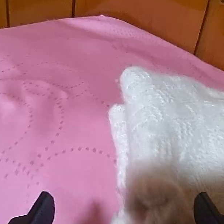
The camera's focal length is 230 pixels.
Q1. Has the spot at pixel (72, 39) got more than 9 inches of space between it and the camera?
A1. Yes.

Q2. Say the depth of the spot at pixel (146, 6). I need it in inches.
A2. It's roughly 18.1 inches from the lens.

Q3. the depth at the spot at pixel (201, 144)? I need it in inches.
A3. It's roughly 5.3 inches from the lens.

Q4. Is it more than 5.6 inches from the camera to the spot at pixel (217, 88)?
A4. Yes.

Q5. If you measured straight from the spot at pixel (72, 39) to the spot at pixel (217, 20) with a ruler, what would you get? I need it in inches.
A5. Looks like 11.6 inches.

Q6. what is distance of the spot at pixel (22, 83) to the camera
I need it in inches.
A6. Roughly 10.4 inches.

